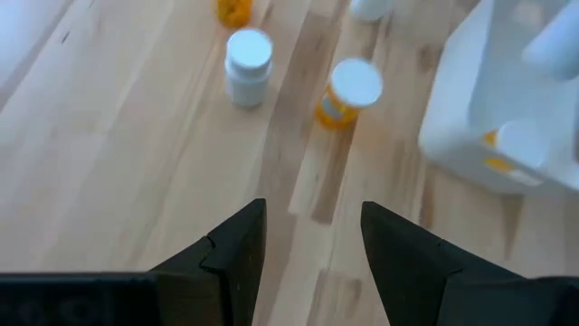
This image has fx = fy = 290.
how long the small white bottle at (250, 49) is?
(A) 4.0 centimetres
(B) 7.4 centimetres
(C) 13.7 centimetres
B
